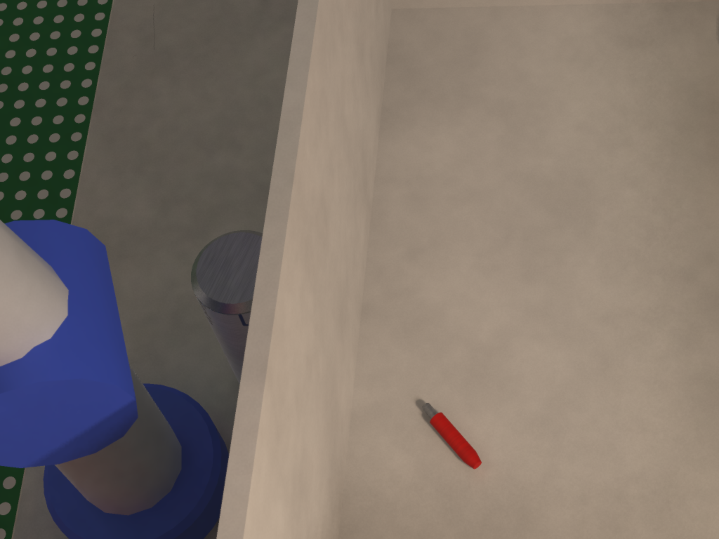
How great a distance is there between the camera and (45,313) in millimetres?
537

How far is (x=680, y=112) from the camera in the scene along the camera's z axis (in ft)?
2.73

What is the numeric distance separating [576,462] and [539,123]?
250 millimetres

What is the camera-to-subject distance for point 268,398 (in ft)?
1.74

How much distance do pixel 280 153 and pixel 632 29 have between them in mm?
390

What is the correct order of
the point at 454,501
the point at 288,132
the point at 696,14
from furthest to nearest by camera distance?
1. the point at 696,14
2. the point at 454,501
3. the point at 288,132

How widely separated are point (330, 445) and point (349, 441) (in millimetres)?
61

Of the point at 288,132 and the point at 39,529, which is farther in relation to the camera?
the point at 39,529

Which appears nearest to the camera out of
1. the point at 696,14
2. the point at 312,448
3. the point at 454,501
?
the point at 312,448

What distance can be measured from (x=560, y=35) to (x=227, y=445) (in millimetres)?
381

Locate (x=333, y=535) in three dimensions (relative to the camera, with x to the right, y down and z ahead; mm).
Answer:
(-15, 151, 694)

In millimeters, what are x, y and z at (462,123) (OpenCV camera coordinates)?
(72, -102, 852)

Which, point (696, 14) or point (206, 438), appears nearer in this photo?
point (206, 438)

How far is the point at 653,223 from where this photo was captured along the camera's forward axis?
0.79 meters

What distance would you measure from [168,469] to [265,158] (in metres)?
0.26

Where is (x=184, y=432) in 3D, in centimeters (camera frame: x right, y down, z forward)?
(-10.4, 9.7, 72.2)

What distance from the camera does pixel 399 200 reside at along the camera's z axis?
0.82 metres

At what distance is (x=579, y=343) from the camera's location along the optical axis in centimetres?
75.3

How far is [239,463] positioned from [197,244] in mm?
346

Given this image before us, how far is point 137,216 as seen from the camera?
851 mm

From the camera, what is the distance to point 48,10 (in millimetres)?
2283

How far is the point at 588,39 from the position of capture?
2.871 ft

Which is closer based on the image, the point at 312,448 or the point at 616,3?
the point at 312,448
